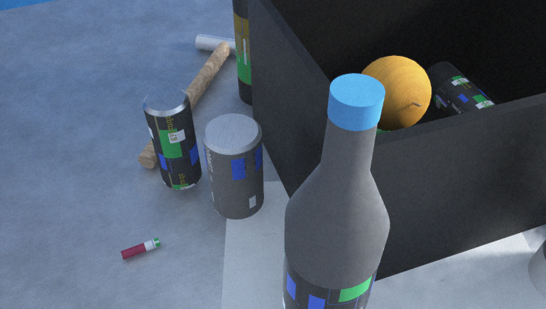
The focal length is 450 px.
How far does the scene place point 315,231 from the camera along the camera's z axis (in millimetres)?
295

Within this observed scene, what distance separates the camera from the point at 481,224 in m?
0.484

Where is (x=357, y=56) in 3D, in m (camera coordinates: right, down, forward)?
(0.123, -0.143, 0.647)

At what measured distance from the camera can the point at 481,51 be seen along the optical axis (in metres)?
0.727

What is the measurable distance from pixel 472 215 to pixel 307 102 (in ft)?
0.693

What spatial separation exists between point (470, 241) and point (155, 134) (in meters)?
0.381

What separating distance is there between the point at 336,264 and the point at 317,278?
0.086ft

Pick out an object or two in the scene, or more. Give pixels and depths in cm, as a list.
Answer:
- bottle (338, 208): 28.3 cm
- battery (140, 248): 51.4 cm
- can (173, 136): 51.8 cm

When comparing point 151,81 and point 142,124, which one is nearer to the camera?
point 142,124

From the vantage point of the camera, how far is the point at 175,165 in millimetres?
551

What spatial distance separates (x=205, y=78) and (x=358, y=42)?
253 millimetres

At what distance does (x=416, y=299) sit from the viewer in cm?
47.7

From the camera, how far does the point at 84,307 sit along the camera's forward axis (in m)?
0.474

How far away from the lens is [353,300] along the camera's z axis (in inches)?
13.50

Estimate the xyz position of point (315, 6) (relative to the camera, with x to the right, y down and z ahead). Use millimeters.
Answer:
(54, -189, 567)

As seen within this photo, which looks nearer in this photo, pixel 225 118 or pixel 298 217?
pixel 298 217

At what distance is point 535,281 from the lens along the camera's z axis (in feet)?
1.591
